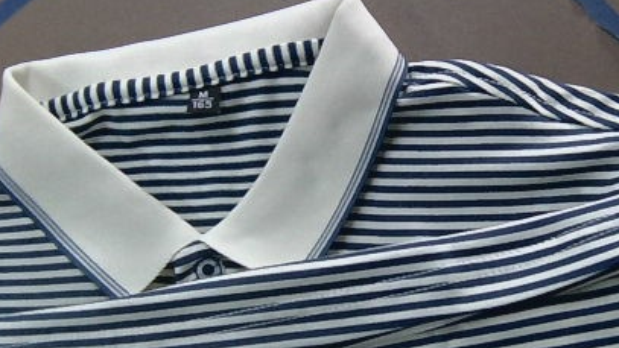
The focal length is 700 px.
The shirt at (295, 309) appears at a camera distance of 28.6 centimetres.
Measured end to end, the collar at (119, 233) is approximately 17.0 centimetres.
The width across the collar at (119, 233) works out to 10.5 centimetres.
